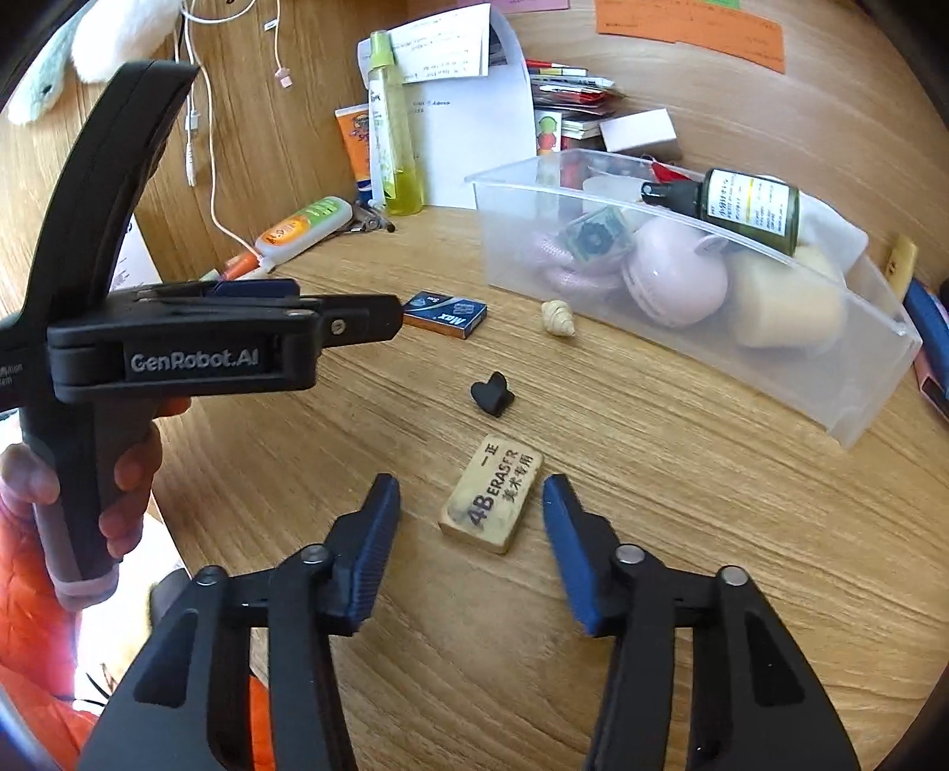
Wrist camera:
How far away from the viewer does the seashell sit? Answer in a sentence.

Seen from the camera, the seashell lies at a depth of 18.3 cm.

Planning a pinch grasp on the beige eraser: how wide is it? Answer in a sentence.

The physical width of the beige eraser comes out to 2.4 cm.

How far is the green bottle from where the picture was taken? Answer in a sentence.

The distance from the camera to the green bottle is 11.8 cm.

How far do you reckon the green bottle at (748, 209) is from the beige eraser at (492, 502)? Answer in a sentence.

The beige eraser lies at a distance from the green bottle of about 17.4 cm.

